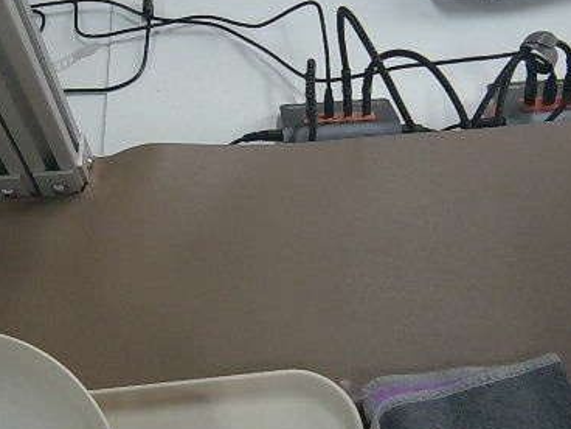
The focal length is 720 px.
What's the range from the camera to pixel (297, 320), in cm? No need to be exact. 41 cm
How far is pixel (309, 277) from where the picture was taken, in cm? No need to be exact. 43 cm
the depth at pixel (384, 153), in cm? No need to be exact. 47 cm
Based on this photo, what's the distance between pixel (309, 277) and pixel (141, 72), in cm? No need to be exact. 32 cm
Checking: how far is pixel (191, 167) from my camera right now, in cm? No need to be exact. 47 cm
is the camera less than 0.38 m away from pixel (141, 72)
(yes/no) no
